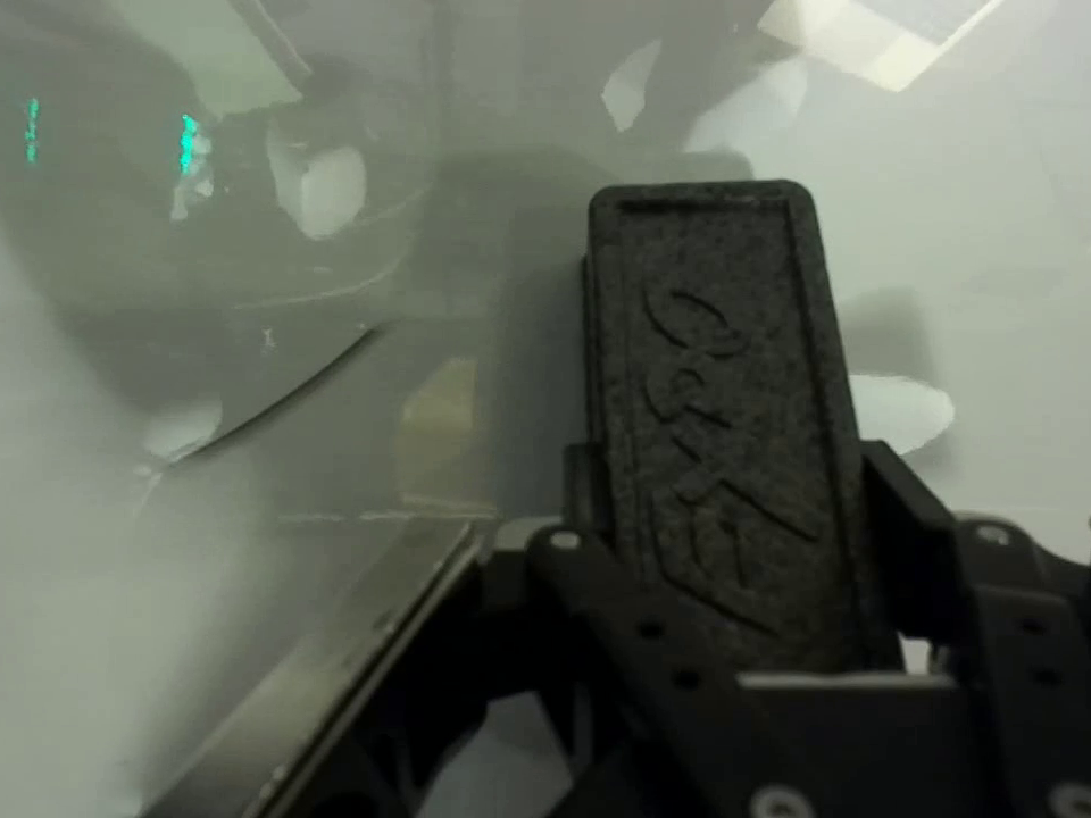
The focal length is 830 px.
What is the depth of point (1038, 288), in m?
0.203
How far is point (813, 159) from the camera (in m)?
0.199
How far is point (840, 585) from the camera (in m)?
0.137
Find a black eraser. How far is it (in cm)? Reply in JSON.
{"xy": [713, 340], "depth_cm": 15.5}
